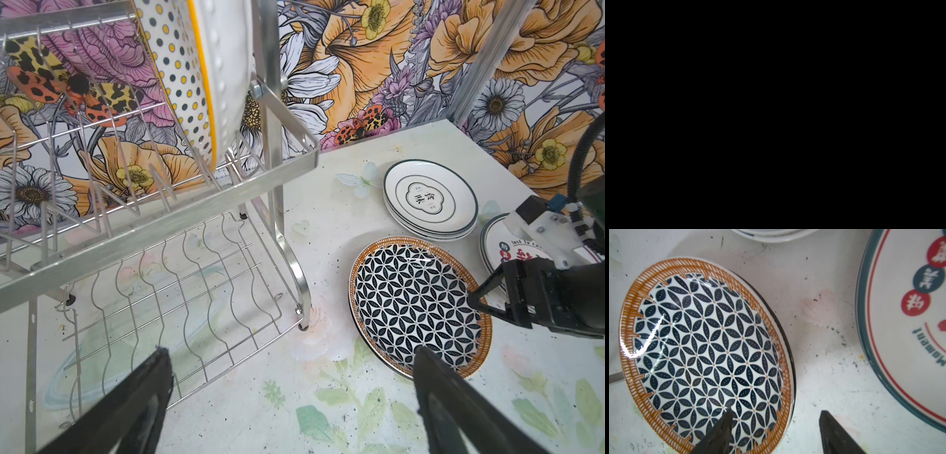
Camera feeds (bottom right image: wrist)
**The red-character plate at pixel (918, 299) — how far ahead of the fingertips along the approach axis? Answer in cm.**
4.0 centimetres

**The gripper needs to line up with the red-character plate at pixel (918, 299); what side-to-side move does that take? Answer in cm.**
10.8 centimetres right

